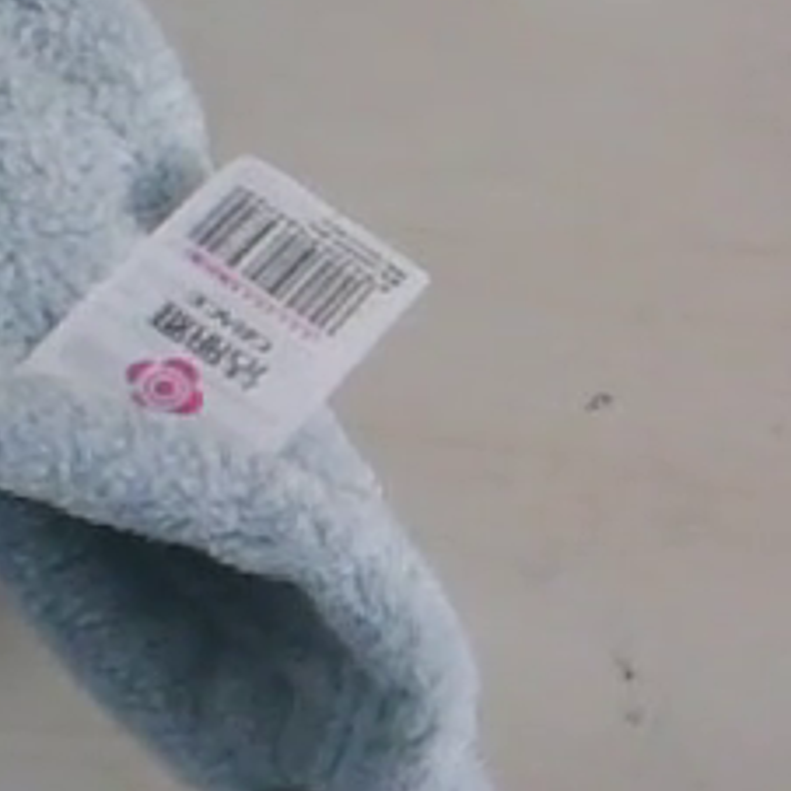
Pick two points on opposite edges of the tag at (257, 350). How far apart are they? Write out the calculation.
True size ≈ 2.9 cm
Edges: (141, 246), (321, 407)
Apparent size = √((321 - 141)² + (407 - 246)²) = 241 px
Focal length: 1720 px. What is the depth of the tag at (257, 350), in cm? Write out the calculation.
Distance from the camera = focal length · true size / apparent size = 1720 · 2.9 / 241 = 20.7 cm
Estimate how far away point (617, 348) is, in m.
0.23
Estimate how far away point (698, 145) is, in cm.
23.8
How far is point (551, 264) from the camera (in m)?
0.24
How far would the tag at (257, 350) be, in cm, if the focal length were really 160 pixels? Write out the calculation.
Distance from the camera = focal length · true size / apparent size = 160 · 2.9 / 241 = 1.9 cm
